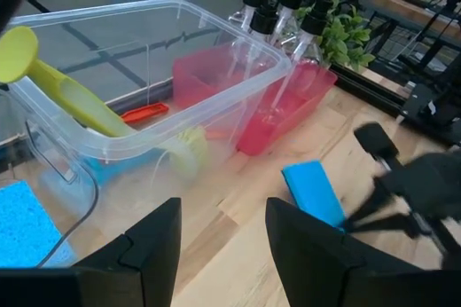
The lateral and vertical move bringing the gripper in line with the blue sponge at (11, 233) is 17.9 centimeters to the left and 9.2 centimeters down.
